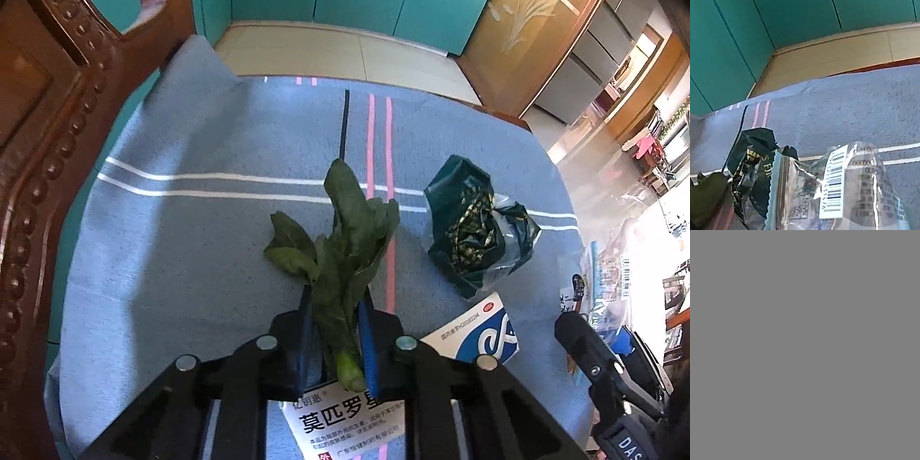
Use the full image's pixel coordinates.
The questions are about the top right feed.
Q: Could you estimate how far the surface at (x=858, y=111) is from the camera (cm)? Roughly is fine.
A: About 24 cm.
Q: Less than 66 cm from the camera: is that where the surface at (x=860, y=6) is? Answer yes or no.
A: No
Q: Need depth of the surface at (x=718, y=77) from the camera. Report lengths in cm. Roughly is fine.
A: It's 105 cm away.
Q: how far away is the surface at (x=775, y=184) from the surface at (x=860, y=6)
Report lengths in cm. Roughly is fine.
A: roughly 142 cm
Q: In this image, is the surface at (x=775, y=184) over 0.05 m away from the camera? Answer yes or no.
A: Yes
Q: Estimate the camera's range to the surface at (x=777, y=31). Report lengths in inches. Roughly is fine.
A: About 60 in from the camera.
